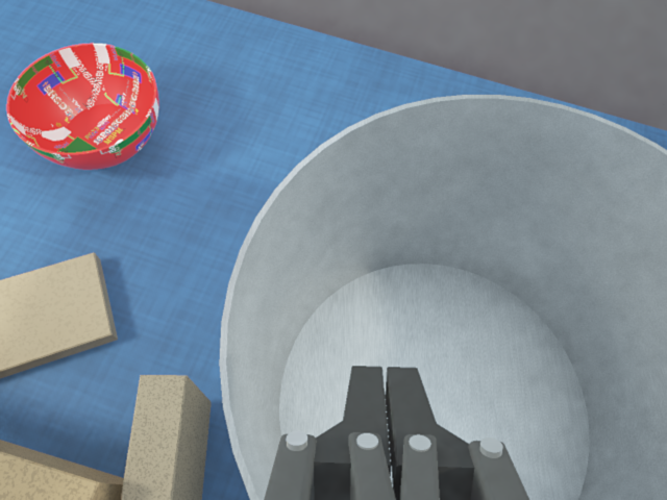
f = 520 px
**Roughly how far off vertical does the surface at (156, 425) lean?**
90 degrees.

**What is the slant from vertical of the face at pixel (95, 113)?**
90 degrees.

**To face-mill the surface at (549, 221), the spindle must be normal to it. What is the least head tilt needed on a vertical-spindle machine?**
85 degrees.

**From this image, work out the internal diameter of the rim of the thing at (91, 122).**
10.0 cm.

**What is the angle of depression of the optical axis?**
64 degrees.

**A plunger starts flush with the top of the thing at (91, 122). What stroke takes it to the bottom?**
4.3 cm.

